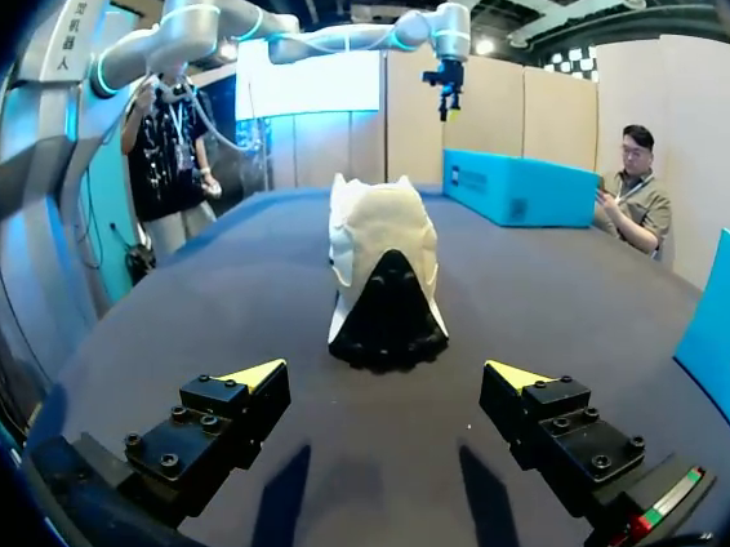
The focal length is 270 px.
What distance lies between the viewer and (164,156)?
88.3 cm

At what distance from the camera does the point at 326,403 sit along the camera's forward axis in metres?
0.162

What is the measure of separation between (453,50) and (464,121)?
1829 mm

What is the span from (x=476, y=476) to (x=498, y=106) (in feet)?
8.991

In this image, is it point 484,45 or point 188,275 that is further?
point 484,45

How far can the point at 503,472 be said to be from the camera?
10.4cm

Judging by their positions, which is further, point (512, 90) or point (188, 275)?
point (512, 90)

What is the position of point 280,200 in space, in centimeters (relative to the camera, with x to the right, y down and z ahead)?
(-26.1, -22.0, 78.3)

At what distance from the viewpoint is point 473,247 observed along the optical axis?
39.7 cm

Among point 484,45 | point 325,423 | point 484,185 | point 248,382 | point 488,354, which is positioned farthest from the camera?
point 484,45

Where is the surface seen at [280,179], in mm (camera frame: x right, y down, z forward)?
(-747, -807, 2192)

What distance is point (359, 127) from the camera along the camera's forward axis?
1848mm

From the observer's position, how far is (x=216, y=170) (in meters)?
1.975

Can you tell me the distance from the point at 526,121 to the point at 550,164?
2.269 m

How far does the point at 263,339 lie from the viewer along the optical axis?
0.220 meters

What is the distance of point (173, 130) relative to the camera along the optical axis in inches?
33.94

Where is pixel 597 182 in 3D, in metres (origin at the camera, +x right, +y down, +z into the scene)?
(0.560, -0.220, 0.450)

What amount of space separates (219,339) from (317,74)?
1954mm

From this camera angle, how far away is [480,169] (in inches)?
21.28

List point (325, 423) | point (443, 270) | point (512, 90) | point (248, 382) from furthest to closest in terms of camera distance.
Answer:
point (512, 90) > point (443, 270) > point (325, 423) > point (248, 382)

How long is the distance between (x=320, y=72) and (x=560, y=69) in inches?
108.65

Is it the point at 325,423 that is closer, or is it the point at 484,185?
the point at 325,423

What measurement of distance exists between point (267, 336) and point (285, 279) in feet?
0.355
